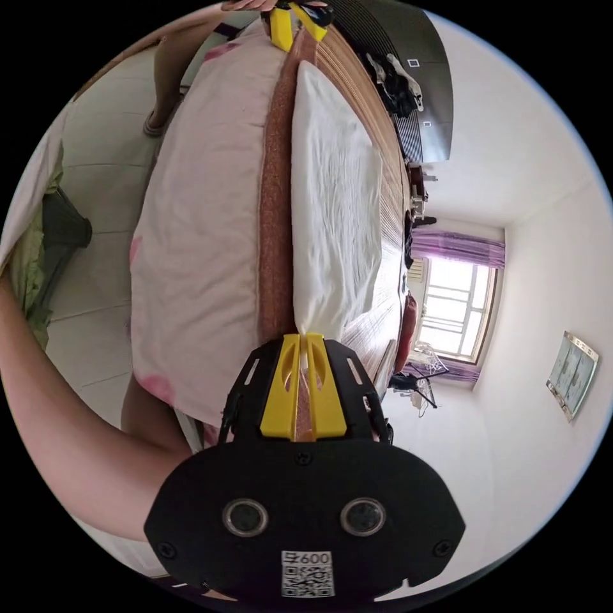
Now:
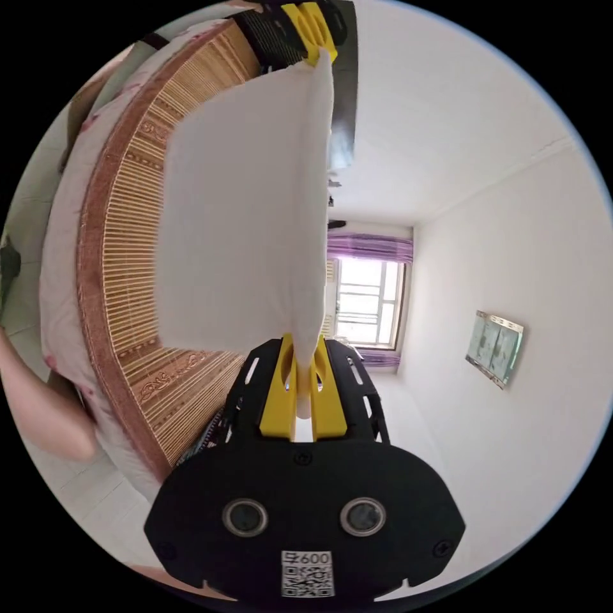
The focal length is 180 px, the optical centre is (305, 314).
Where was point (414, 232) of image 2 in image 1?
[505, 234]
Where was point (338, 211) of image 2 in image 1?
[430, 207]
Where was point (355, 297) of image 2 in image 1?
[442, 301]
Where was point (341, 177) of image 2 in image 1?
[437, 171]
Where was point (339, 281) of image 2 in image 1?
[427, 283]
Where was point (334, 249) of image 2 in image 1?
[425, 247]
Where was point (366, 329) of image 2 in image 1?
[449, 337]
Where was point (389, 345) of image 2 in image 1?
[470, 357]
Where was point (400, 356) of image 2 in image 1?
[480, 372]
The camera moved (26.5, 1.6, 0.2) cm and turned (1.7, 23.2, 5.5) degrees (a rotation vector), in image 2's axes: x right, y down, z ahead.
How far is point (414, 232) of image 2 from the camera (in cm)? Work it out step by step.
In image 1: (505, 234)
Lens distortion: too large to triangulate
Depth by eye ~ 357.3 cm
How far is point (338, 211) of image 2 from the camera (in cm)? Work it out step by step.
In image 1: (430, 207)
Lens distortion: too large to triangulate
Depth by eye ~ 342.1 cm
